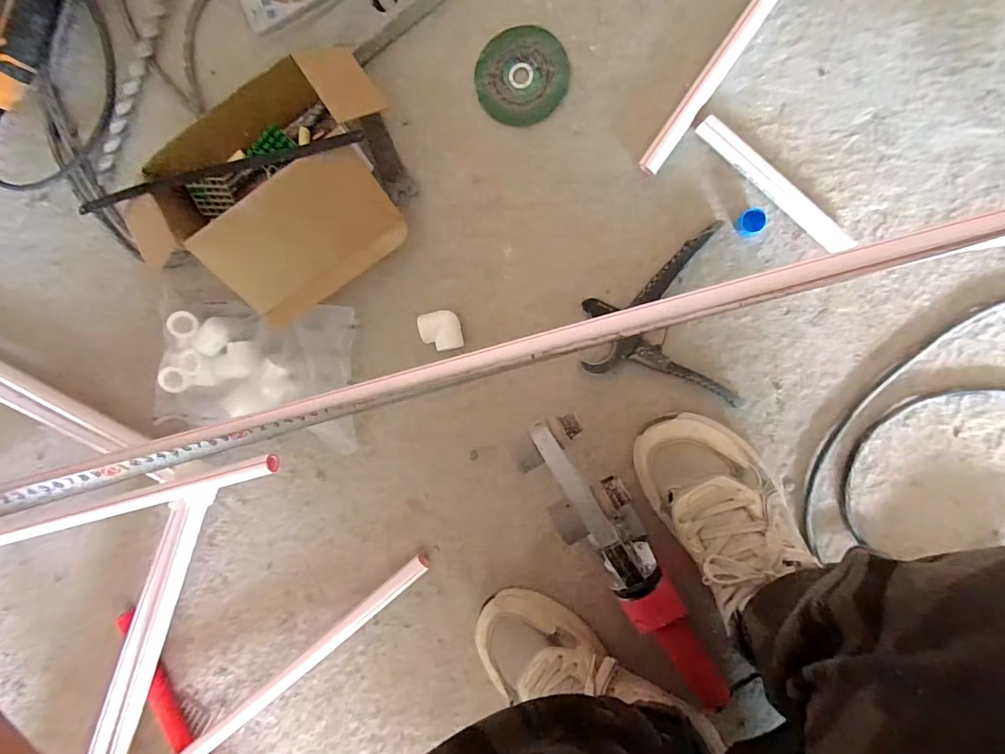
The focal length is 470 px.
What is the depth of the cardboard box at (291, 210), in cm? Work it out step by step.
Opposite edges: (146, 262), (382, 95)
True span across the line of sight ≈ 28.9 cm
Span in the image = √((382 − 146)² + (262 − 95)²) = 289 px
Depth = focal length × true span / span in the image = 470 × 28.9 / 289 = 47.0 cm
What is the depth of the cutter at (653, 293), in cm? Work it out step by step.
Opposite edges: (719, 221), (719, 398)
True span across the line of sight ≈ 18.1 cm
Span in the image = 398 − 221 = 177 px
Depth = focal length × true span / span in the image = 470 × 18.1 / 177 = 48.1 cm
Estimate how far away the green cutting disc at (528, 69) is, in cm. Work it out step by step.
Opposite edges: (522, 25), (522, 127)
True span across the line of sight ≈ 10.4 cm
Span in the image = 127 − 25 = 102 px
Depth = focal length × true span / span in the image = 470 × 10.4 / 102 = 47.9 cm
